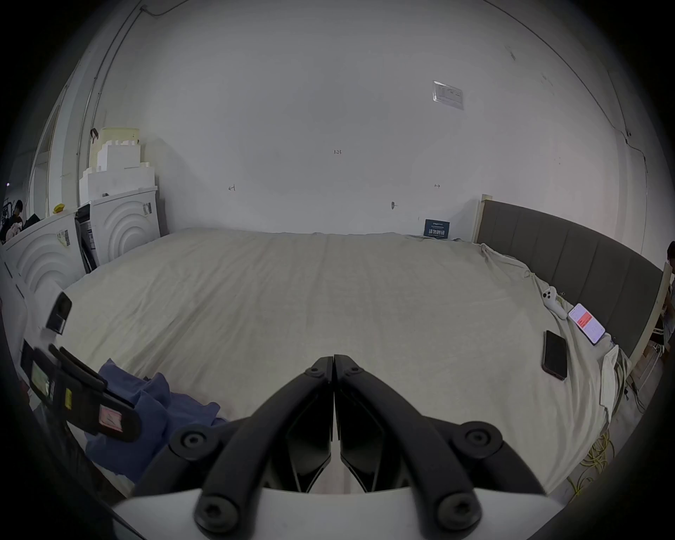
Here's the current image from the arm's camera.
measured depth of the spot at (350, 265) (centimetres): 65
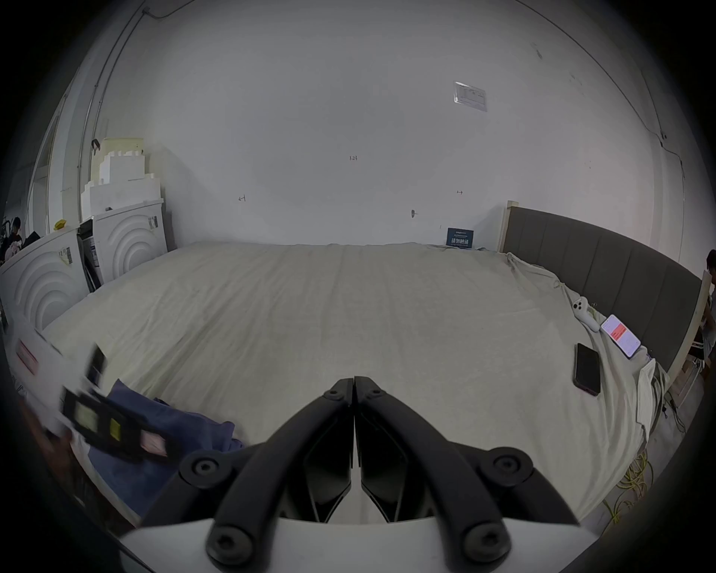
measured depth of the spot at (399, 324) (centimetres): 43
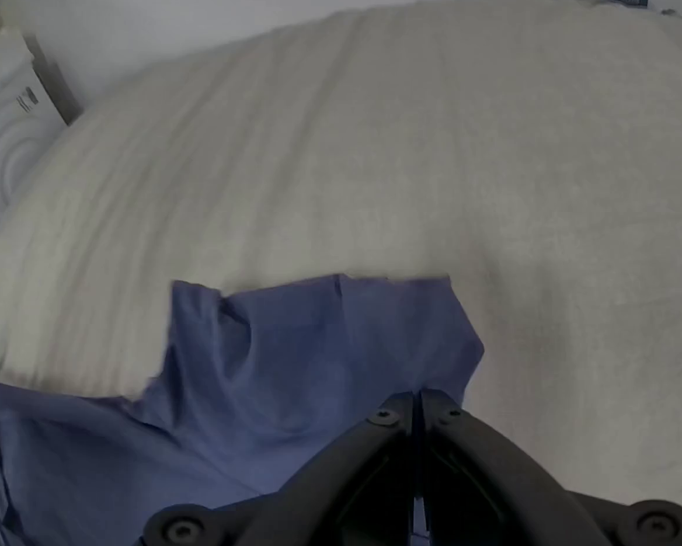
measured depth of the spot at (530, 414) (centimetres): 14
